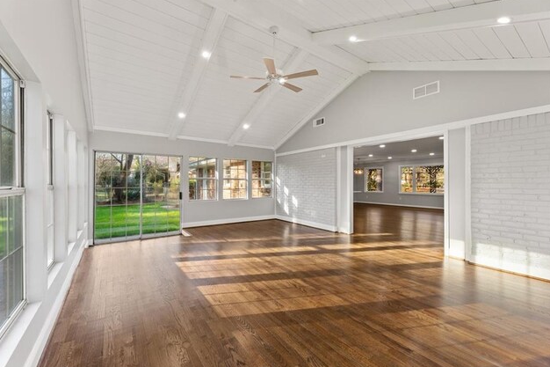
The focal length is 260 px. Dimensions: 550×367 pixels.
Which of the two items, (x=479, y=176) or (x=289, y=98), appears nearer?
(x=479, y=176)

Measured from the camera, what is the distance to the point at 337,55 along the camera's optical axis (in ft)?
16.7

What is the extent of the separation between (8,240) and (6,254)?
0.31ft

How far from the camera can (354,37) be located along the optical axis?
160 inches

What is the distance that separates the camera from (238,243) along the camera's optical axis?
5659 millimetres

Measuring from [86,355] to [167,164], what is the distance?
536cm

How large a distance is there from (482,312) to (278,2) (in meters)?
4.62

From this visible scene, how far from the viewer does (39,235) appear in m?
2.04

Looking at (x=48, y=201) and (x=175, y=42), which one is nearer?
(x=48, y=201)

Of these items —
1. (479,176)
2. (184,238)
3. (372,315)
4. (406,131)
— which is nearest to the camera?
(372,315)

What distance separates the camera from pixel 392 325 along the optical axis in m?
2.45

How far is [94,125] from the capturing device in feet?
19.1

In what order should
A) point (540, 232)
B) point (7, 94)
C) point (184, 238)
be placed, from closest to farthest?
point (7, 94) → point (540, 232) → point (184, 238)

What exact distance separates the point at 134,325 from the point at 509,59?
229 inches

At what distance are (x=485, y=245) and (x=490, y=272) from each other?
44cm

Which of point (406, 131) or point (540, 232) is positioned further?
point (406, 131)

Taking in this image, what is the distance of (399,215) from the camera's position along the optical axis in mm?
10304

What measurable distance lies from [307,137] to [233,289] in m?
5.46

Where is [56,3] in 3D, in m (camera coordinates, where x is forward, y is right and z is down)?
(2.43, -2.06, -1.69)

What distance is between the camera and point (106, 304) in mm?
2887

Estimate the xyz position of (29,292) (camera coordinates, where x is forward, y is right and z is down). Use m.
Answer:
(2.01, -1.92, 0.85)

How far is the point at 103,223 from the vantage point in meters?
5.88

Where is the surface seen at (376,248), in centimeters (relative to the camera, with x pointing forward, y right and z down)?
(526, 207, 133)
